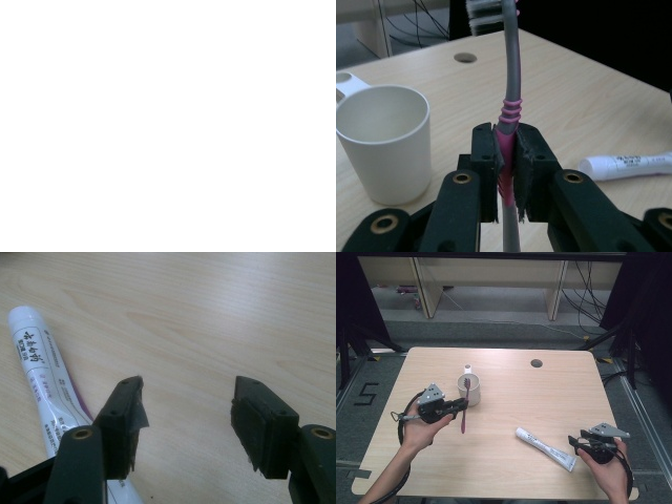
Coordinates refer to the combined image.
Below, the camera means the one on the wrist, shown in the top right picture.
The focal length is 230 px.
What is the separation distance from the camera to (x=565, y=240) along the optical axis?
2.76 inches

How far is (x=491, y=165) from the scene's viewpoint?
0.249 feet

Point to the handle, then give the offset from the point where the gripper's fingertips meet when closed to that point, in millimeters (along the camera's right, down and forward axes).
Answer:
[504, 152], offset (0, 4, -17)

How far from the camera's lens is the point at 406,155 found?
6.90 inches

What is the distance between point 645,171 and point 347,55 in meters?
1.963

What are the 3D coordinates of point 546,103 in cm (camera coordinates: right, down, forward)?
(7.2, -3.9, 39.7)

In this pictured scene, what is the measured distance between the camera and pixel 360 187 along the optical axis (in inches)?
9.00

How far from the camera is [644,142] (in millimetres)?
360

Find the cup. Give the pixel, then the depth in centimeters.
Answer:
[384, 146], 15.8 centimeters

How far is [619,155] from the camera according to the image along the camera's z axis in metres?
0.330

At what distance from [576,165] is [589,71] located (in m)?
0.289

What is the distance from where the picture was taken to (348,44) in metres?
1.714

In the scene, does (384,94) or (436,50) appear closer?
(384,94)

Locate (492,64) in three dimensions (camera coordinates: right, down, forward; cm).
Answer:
(-2.6, -12.8, 47.6)

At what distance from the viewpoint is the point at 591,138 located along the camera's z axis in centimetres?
34.8

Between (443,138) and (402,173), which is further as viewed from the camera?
(443,138)

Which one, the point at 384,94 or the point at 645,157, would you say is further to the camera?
the point at 645,157

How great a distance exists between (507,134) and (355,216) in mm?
201

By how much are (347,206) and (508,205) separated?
19.6 centimetres
